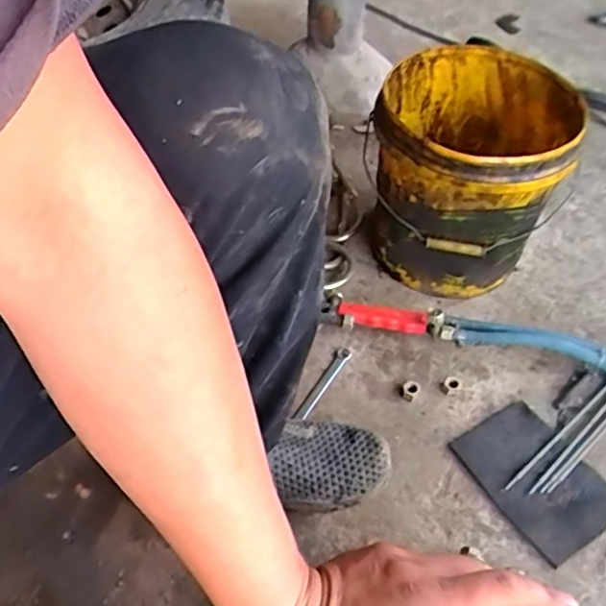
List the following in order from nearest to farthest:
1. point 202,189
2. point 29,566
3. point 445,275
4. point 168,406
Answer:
point 168,406, point 202,189, point 29,566, point 445,275

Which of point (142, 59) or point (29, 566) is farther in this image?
point (29, 566)

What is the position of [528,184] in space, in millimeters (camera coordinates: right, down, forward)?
(252, -132, 682)

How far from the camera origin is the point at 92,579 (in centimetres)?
64.2

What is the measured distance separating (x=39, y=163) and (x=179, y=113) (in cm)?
8.6

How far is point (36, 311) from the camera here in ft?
0.85

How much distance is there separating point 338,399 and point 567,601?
450 mm

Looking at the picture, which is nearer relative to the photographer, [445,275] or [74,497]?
[74,497]

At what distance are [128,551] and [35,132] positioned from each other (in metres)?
0.57

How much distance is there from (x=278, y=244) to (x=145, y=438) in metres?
0.13

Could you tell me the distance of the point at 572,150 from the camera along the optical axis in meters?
0.68

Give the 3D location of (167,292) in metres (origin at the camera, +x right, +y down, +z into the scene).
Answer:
(-0.057, -0.004, 0.256)

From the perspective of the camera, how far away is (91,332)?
0.26 m

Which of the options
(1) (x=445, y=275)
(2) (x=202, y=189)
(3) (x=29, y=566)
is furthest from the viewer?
(1) (x=445, y=275)

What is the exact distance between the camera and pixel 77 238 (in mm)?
242

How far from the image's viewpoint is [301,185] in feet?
1.07

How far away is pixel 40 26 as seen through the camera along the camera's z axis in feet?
0.58

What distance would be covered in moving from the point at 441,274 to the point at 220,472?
61.0cm

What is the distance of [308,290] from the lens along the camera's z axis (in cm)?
45.1

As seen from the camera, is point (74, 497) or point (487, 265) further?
point (487, 265)

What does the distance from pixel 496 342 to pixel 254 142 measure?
583 mm

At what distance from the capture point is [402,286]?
89.4 cm

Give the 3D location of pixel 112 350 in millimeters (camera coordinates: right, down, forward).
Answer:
(-81, 20, 261)
